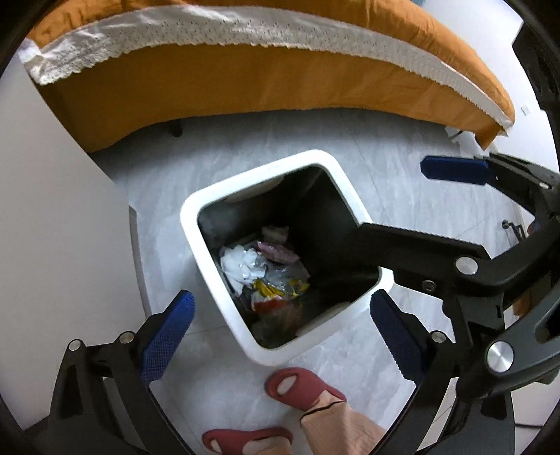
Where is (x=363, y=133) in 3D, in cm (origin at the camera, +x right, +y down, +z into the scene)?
(30.5, -37.0, 68.5)

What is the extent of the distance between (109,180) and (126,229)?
0.11 m

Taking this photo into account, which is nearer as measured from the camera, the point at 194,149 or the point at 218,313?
the point at 218,313

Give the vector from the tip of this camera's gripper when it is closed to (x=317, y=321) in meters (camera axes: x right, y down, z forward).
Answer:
(0.045, 0.070, 0.114)

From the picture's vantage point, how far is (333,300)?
307 mm

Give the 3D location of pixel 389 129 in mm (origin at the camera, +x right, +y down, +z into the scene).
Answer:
(449, -436, 729)

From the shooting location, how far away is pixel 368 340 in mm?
521

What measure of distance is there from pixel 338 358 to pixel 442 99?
2.963 feet

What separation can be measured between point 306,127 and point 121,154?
598 mm

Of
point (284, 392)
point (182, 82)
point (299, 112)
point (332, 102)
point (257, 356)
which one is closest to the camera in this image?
point (257, 356)

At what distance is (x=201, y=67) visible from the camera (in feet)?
0.96

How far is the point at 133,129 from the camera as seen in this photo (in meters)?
0.39

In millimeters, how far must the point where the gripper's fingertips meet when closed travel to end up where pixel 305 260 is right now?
371

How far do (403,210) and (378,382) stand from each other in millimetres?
566

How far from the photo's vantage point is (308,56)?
12.79 inches

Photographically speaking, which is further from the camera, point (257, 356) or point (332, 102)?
point (332, 102)

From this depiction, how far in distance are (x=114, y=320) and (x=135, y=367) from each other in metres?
0.29

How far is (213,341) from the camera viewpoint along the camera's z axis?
0.45 meters

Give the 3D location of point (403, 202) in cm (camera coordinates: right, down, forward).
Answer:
(42.0, -11.3, 64.9)

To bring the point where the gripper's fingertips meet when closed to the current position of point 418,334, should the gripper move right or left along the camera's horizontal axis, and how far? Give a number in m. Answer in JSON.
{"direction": "right", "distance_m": 0.057}

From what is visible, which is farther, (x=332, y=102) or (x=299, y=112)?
(x=299, y=112)

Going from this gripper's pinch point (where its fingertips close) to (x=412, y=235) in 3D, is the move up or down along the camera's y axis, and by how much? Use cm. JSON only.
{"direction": "up", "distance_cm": 3.4}

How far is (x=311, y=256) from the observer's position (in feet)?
1.51

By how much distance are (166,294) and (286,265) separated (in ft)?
0.98

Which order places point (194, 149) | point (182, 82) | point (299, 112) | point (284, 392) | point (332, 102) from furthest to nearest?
point (299, 112), point (194, 149), point (332, 102), point (284, 392), point (182, 82)

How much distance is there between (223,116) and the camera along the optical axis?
590 mm

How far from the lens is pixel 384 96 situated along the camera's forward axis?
1.586 feet
